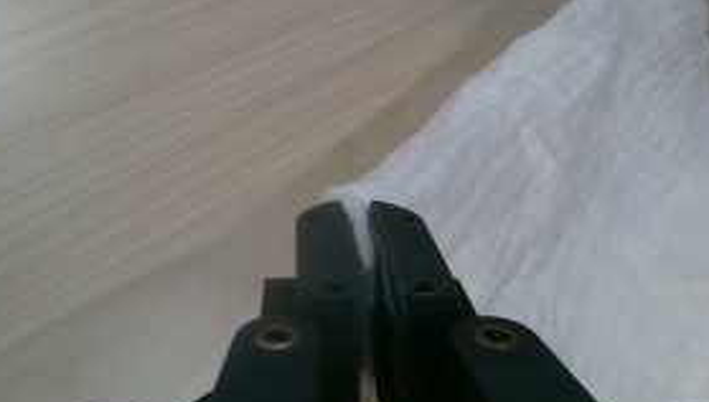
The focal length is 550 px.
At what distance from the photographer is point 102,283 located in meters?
0.141

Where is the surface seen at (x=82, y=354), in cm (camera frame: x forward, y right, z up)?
(12.8, -6.7, -3.8)

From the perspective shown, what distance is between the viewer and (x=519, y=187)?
17.2 cm

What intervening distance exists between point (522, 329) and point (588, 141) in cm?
14.8

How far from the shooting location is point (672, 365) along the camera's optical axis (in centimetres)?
17.6

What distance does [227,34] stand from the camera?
0.226 metres

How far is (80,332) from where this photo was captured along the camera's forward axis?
131 mm

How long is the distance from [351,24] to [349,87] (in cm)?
4.8

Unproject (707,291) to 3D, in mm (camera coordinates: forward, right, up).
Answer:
(202, 122, -31)

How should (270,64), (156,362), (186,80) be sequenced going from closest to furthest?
(156,362) < (186,80) < (270,64)

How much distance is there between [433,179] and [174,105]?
104 mm

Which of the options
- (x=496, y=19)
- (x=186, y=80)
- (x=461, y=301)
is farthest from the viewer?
(x=496, y=19)

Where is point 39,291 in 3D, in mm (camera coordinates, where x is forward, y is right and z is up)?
(134, -81, -23)

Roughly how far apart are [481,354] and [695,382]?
0.470 ft

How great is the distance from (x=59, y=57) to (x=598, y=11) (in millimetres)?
210

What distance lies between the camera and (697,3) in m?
0.275

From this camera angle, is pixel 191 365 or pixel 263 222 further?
pixel 263 222

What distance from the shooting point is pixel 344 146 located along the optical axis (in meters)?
0.207

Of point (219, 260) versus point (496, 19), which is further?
point (496, 19)

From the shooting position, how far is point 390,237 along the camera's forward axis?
0.298ft

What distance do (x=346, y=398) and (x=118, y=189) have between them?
0.114 m

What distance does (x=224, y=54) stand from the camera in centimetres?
21.8

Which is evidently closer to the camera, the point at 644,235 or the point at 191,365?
the point at 191,365
